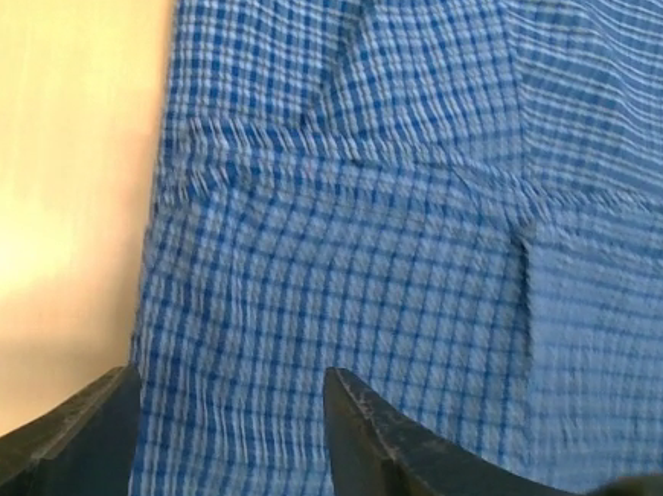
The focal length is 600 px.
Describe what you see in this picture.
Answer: A blue and white checked piece of clothing that looks like a shirt lies on a light tan surface, with two dark gripper fingers at the bottom of the view.
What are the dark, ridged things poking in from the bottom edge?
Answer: The gripper's fingers
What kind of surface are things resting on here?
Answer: Things are resting on a smooth, light tan surface that looks like a wooden tabletop.
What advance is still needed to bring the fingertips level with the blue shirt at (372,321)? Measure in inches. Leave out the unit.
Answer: 2.2
